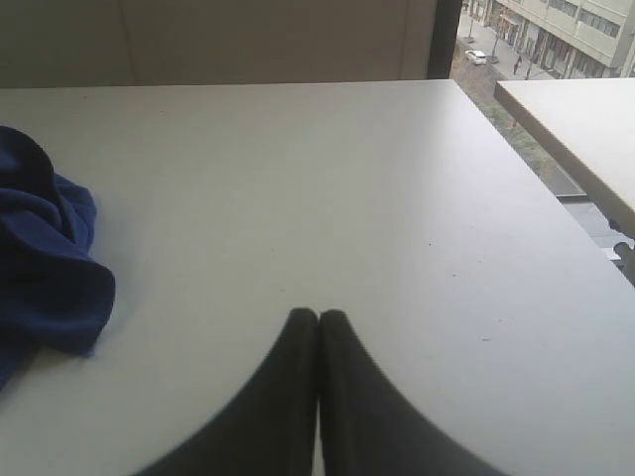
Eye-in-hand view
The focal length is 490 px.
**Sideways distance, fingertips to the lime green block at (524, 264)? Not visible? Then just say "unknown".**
unknown

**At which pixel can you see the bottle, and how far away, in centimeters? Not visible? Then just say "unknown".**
unknown

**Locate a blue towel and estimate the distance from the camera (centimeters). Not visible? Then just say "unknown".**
(45, 262), 32 centimetres

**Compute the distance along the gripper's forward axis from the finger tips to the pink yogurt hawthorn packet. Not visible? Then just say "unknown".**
unknown

